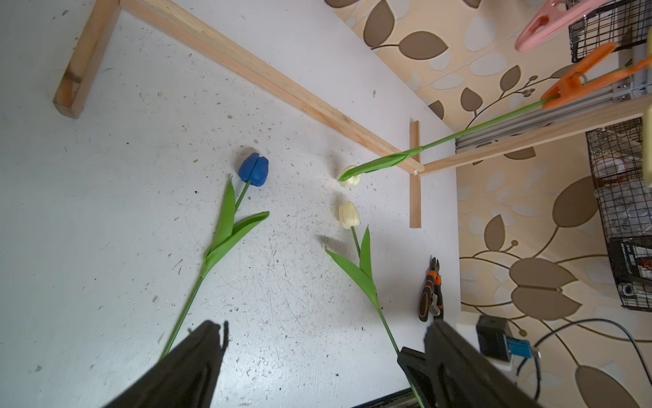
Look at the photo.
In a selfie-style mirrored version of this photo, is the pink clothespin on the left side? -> yes
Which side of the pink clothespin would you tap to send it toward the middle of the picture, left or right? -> right
